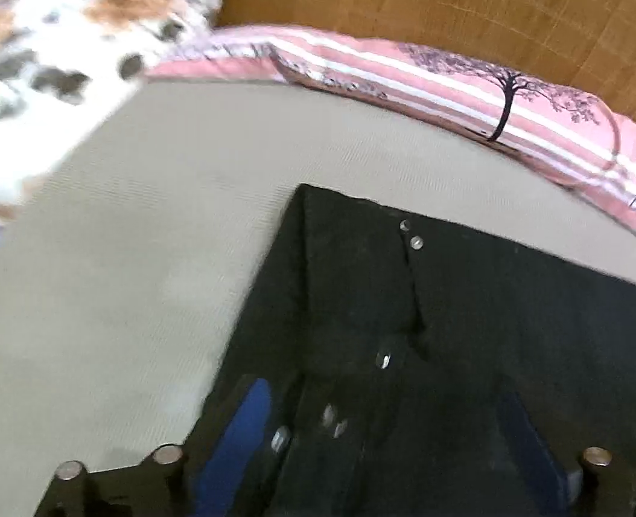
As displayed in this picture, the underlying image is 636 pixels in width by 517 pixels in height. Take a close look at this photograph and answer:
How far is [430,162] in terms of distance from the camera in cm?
33.0

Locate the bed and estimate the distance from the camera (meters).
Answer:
(108, 246), 0.241 meters

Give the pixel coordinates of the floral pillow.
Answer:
(78,10)

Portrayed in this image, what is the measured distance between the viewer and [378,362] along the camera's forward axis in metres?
0.213

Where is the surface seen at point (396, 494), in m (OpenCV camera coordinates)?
(0.038, 0.126, 0.167)

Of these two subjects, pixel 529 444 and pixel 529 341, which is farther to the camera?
pixel 529 341

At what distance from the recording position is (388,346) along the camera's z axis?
21.9 cm

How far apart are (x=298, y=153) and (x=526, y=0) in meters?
0.424

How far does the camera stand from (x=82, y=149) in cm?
29.6

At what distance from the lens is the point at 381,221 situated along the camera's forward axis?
0.276m

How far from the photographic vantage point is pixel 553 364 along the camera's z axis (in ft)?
0.720

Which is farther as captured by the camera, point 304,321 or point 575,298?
point 575,298

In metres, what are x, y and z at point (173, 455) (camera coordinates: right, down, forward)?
(-0.034, 0.043, 0.071)

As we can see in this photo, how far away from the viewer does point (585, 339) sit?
234 millimetres

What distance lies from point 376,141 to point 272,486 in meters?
0.294

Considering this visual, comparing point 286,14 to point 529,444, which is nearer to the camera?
point 529,444

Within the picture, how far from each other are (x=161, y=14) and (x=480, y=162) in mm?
468

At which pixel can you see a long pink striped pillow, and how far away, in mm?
(501, 95), 347 mm

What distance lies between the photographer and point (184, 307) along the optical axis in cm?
22.3

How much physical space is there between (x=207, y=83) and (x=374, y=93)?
185 mm
